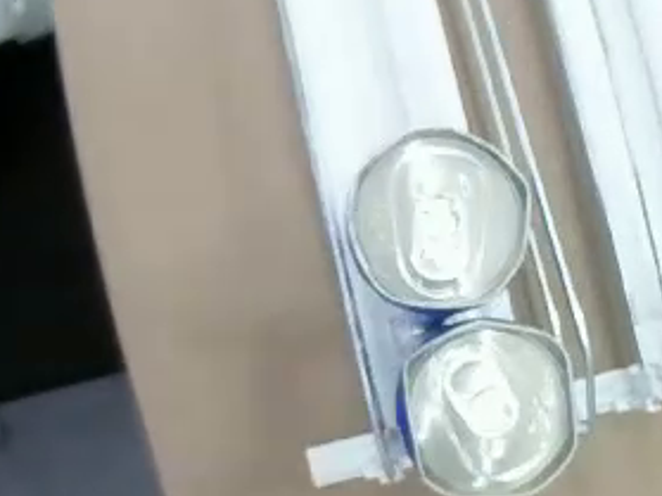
- Looking at this photo, what's the depth of point column 352, row 333?
- 14.4 inches
- Depth estimate for point column 568, row 269, please.
- 14.4 inches
- If you stretched a string from point column 314, row 274 straight to point column 352, row 333, how long would it be?
- 1.2 inches
- In this photo, does point column 610, row 13 lie less than 37 inches from the point the shot was taken from? Yes or no?
- yes
- Depth estimate for point column 39, row 172, please.
- 36.0 inches
- Would you say point column 584, row 245 sits under 8 inches away from the camera? Yes or no?
- no
- Depth estimate for point column 167, row 126, please.
- 15.3 inches
